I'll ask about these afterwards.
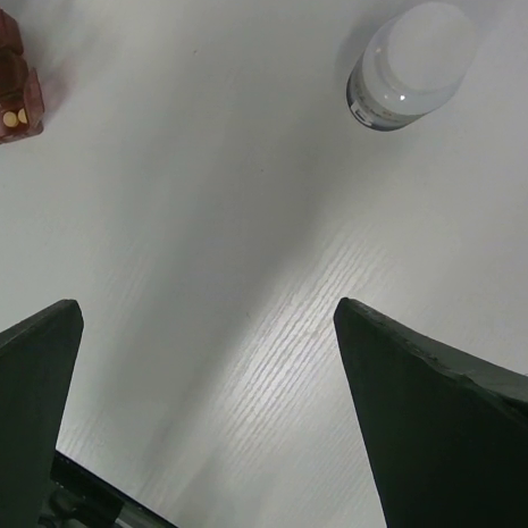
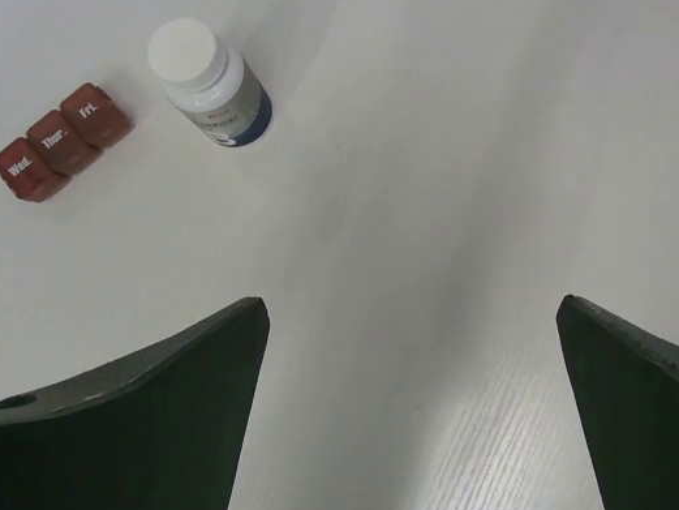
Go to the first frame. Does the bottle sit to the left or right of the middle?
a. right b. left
a
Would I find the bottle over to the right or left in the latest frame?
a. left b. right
a
